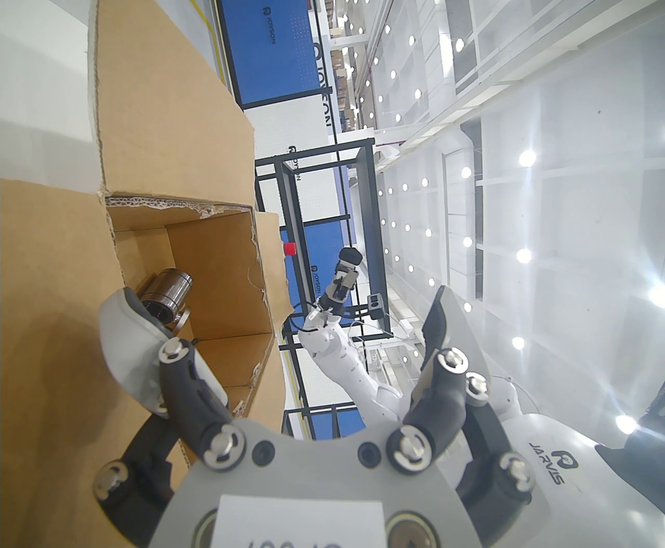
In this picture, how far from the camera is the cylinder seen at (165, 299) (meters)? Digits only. 0.326
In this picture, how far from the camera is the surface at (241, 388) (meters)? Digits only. 0.310
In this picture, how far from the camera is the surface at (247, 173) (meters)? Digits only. 0.350
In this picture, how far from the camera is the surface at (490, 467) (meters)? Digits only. 0.066
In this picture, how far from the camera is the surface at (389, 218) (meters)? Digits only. 7.004
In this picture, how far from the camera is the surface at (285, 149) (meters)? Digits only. 2.884
